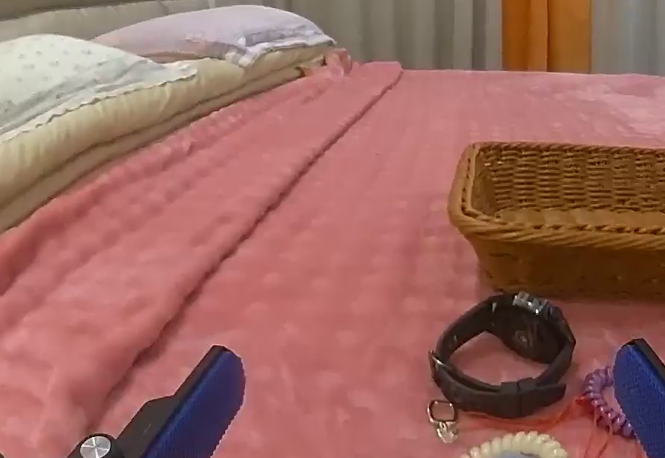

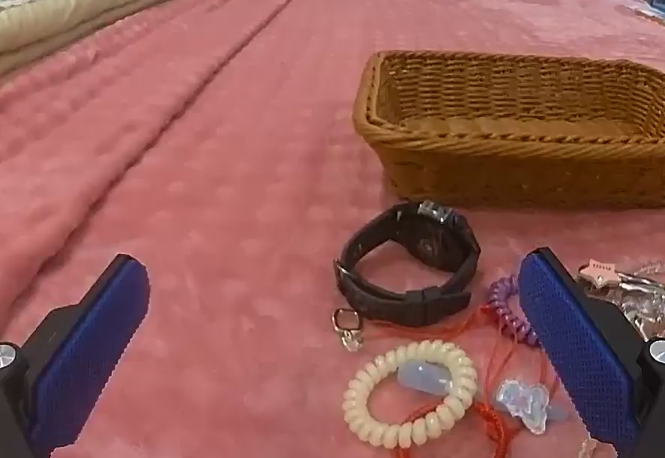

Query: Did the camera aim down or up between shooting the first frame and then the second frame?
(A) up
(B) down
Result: B
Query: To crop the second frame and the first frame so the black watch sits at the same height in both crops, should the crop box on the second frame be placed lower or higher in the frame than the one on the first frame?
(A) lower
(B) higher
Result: B
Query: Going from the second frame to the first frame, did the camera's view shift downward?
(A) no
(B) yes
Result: A
